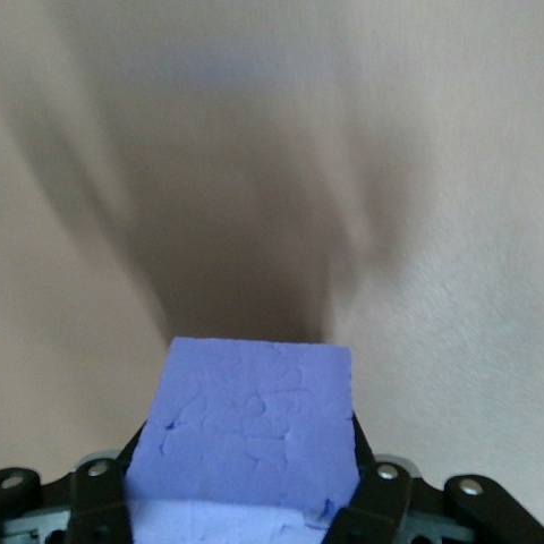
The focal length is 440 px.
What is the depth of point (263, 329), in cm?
18.7
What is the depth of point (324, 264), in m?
0.170
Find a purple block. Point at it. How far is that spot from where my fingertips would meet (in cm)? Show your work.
Where the fingertips would meet: pixel (254, 442), depth: about 16.4 cm
Purple block: pixel (249, 424), depth: about 12.3 cm
Forward = object depth - fingertip depth = 12.3 - 16.4 = -4.1 cm
Right of the fingertips: about 0.1 cm
Down from the fingertips: about -2.1 cm
Total distance = sqrt(forward^2 + right^2 + down^2) = sqrt((-4.1)^2 + 0.1^2 + (-2.1)^2) = 4.6 cm
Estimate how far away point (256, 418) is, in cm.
12.5
